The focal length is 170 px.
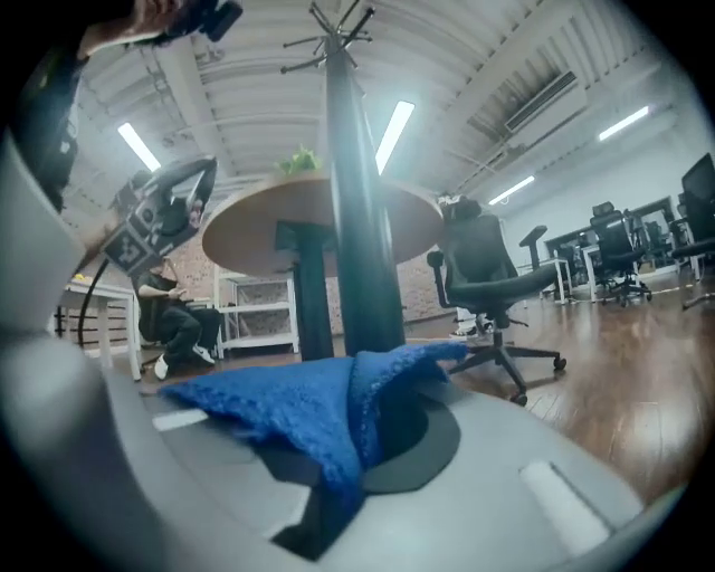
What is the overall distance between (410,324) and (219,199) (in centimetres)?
425.0

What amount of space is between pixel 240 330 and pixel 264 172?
276.7cm

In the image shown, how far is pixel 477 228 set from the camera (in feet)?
3.51

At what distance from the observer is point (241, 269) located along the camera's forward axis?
27.96 inches

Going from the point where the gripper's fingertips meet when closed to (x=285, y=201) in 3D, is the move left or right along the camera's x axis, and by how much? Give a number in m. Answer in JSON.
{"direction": "left", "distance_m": 0.157}

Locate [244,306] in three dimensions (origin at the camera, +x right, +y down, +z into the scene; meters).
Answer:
(-1.455, 0.314, 1.839)

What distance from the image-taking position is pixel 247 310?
71.46 inches

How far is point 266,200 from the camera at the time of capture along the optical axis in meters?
0.31

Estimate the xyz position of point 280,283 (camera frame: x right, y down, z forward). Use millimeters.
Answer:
(-1271, 29, 2519)

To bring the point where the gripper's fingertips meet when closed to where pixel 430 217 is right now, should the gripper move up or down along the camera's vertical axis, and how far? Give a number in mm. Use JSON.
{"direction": "up", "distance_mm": 249}

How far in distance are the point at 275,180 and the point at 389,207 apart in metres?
0.27

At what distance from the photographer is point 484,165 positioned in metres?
2.34

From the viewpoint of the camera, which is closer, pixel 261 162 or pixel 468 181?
pixel 261 162

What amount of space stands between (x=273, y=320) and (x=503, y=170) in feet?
16.59

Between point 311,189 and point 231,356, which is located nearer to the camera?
point 311,189

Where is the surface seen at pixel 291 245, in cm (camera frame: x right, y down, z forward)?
(-24.3, -12.5, 55.3)

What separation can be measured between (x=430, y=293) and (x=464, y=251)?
7.584 feet

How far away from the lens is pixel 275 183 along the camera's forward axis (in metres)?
0.27

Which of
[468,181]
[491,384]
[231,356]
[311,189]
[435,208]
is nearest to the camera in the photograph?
[311,189]

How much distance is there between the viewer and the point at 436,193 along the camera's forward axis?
10.554 ft

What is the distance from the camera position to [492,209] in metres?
3.56

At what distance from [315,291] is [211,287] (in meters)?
2.87

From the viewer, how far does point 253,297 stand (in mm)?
2386

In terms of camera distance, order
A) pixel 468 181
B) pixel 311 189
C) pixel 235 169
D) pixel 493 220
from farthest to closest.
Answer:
pixel 468 181
pixel 235 169
pixel 493 220
pixel 311 189

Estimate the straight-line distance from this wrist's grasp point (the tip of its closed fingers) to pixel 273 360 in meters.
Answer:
1.96

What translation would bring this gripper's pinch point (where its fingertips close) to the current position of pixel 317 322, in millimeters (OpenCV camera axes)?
(-118, 65, 362)

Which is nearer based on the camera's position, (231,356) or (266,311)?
(231,356)
